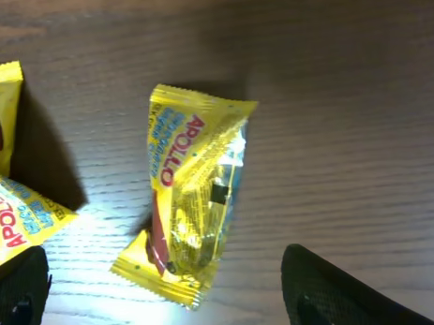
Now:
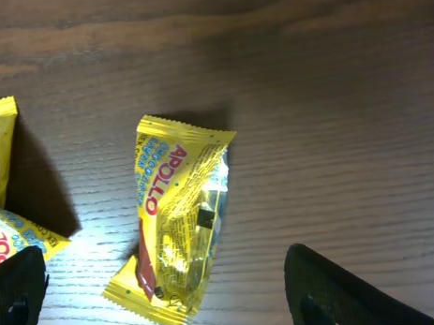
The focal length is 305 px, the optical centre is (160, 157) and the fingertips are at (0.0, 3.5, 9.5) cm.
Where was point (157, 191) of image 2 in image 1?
[173, 162]
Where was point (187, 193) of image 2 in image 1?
[203, 165]
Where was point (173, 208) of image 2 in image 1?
[188, 181]
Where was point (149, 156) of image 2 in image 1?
[164, 127]
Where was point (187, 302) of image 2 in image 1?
[199, 278]
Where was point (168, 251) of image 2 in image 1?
[180, 226]
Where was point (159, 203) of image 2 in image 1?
[175, 174]
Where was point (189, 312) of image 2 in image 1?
[201, 288]
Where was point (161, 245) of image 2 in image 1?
[174, 219]
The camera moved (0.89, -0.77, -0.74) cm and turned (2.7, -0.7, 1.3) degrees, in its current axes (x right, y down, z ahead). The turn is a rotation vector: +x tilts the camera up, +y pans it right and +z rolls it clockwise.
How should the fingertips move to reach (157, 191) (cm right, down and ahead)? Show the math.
Match in image 1: (173, 162)
Lens distortion: small
Without the rotation = (173, 162) rotated by (-2.7, 0.7, -1.3) degrees = (177, 176)
Disparity in x = 177 − 157 = 20 px
Pixels from centre = 177 − 160 = 17 px
Depth = (focal length × move right − pixels from centre × move ahead) ÷ disparity = (305 × 0.89 − 17 × (-0.74)) ÷ 20 = (271.45 − (-12.58)) ÷ 20 = 284.03 ÷ 20 = 14.2 cm
Right of the camera = (x − centre x) × depth ÷ focal length = (157 − 160) × 14.2 ÷ 305 = -0.1 cm
Down from the camera = (y − centre y) × depth ÷ focal length = (191 − 157) × 14.2 ÷ 305 = 1.6 cm
From the fingertips = (right, down, depth) − fingertips = (-0.1, 1.6, 14.2) − (0.0, 3.5, 9.5) = (-0.1, -1.9, 4.7) cm
Is that point where the fingertips would close? no
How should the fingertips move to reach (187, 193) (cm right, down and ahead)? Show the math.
Match in image 1: (203, 165)
Lens distortion: small
Without the rotation = (203, 165) rotated by (-2.7, 0.7, -1.3) degrees = (207, 178)
Disparity in x = 207 − 187 = 20 px
Pixels from centre = 207 − 160 = 47 px
Depth = (focal length × move right − pixels from centre × move ahead) ÷ disparity = (305 × 0.89 − 47 × (-0.74)) ÷ 20 = (271.45 − (-34.78)) ÷ 20 = 306.23 ÷ 20 = 15.3 cm
Right of the camera = (x − centre x) × depth ÷ focal length = (187 − 160) × 15.3 ÷ 305 = 1.4 cm
Down from the camera = (y − centre y) × depth ÷ focal length = (193 − 157) × 15.3 ÷ 305 = 1.8 cm
From the fingertips = (right, down, depth) − fingertips = (1.4, 1.8, 15.3) − (0.0, 3.5, 9.5) = (1.4, -1.7, 5.8) cm
Is that point where the fingertips would close? no
